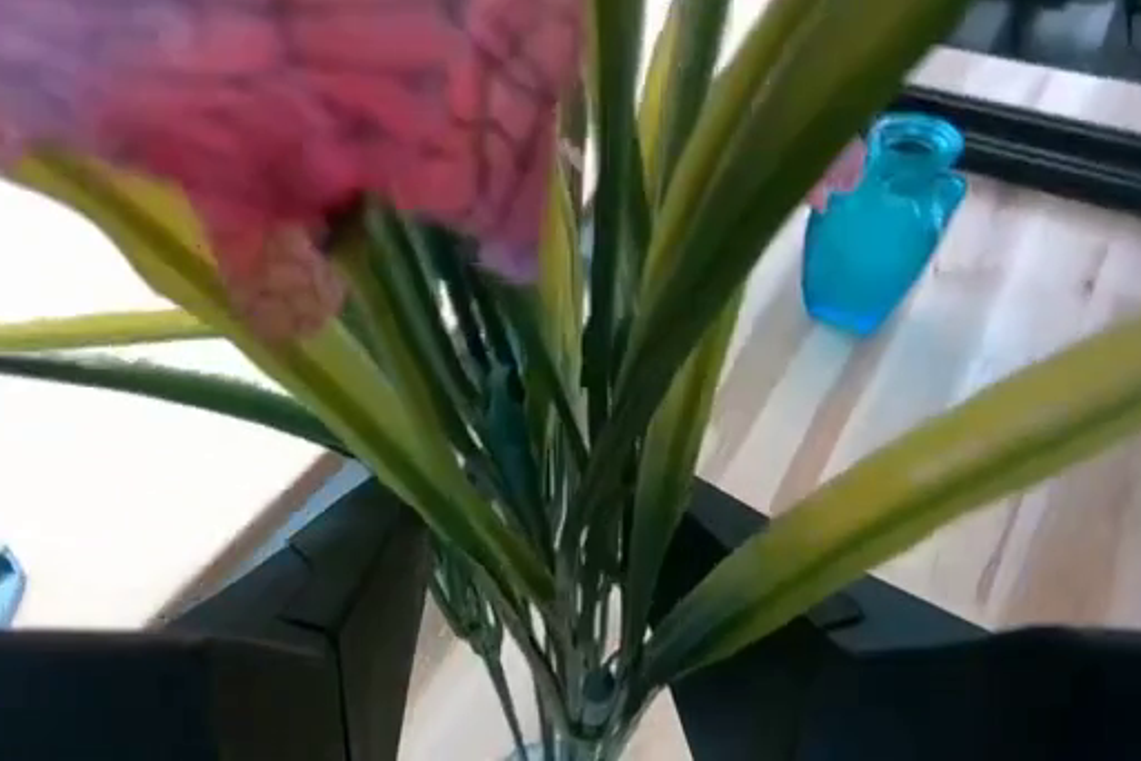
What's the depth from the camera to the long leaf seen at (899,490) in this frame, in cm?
That's 6.9 cm.
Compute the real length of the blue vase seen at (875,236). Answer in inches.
Roughly 5.1 in at its longest.
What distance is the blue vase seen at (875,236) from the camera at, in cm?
Approximately 40.3 cm.
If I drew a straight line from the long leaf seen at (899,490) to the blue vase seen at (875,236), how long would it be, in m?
About 0.392 m apart.
